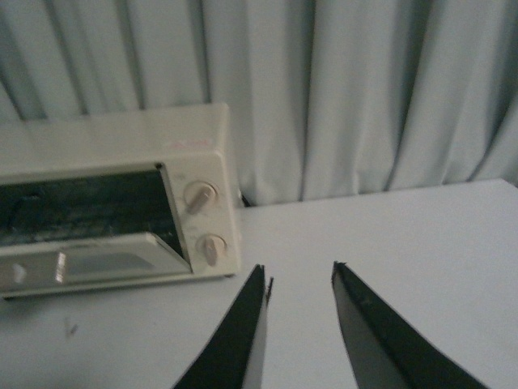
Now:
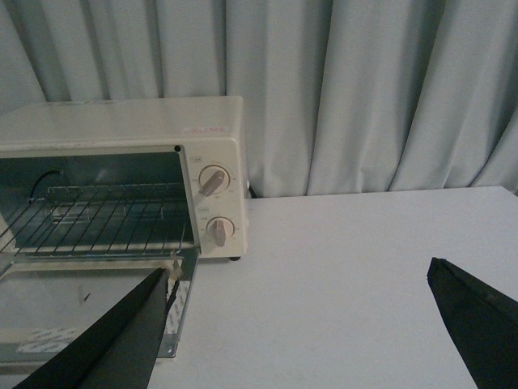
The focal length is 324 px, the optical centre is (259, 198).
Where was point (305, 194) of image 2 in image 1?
[300, 199]
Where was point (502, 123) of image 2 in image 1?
[499, 115]
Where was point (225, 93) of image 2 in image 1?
[208, 100]
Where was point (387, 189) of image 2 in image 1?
[384, 188]
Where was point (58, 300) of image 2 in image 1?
[42, 333]
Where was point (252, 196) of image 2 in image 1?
[245, 205]
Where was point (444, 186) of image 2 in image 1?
[443, 183]
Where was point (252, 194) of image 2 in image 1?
[244, 203]
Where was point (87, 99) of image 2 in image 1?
[63, 115]
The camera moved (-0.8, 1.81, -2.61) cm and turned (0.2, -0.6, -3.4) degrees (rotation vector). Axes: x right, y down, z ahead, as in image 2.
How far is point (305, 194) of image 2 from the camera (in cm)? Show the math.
Match in image 1: (300, 199)
Lens distortion: small
Corrected for the turn = (300, 199) rotated by (-0.2, 0.6, 3.4) degrees = (303, 203)
Disparity in y = 203 - 194 = 9 px, too small to triangulate
Depth by eye ≈ 66.0 cm
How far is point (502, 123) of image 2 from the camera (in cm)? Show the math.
Match in image 1: (499, 115)
Lens distortion: small
Corrected for the turn = (499, 115) rotated by (-0.2, 0.6, 3.4) degrees = (509, 130)
Disparity in x = 509 - 502 = 7 px, too small to triangulate
Depth by eye ≈ 59.4 cm
